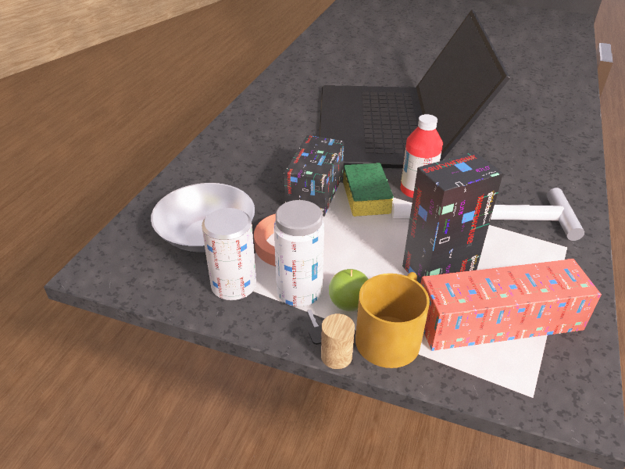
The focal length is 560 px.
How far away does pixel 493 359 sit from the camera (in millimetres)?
724

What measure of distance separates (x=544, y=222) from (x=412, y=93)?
48.3cm

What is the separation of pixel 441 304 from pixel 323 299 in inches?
7.01

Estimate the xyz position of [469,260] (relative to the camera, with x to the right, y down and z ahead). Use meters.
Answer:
(0.231, 0.038, 0.819)

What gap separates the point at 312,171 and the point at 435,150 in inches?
8.25

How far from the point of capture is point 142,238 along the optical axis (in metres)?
0.903

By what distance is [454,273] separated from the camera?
29.25 inches

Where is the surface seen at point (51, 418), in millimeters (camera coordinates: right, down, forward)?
(-655, 463, 1405)

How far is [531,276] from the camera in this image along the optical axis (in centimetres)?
74.1

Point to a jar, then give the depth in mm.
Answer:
(299,252), 719 mm

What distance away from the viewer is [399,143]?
3.644 feet

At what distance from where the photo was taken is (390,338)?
2.216 ft

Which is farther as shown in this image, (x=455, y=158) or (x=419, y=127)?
(x=419, y=127)

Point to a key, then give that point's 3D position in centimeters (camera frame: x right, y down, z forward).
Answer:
(315, 330), at (0.4, 12.9, 75.5)

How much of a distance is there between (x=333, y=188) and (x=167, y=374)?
2.701 feet

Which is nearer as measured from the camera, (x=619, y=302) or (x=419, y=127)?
(x=419, y=127)

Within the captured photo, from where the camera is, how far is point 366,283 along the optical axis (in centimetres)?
71.0

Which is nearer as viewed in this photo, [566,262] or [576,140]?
[566,262]

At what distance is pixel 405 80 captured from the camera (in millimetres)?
1361

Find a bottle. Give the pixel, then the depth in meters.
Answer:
(420, 151), 0.931 meters

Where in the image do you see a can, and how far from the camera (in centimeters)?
(230, 253), 73.8 centimeters
